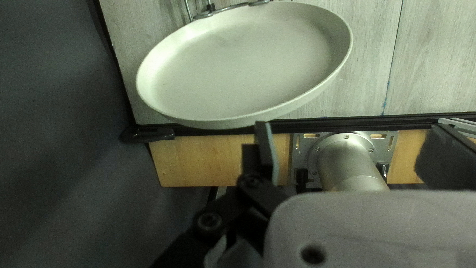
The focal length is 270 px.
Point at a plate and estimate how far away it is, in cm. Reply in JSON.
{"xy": [248, 65], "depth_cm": 33.7}
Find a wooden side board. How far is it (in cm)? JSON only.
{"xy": [203, 161], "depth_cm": 56.5}
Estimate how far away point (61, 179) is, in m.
0.37
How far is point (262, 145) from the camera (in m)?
0.12
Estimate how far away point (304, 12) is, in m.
0.36
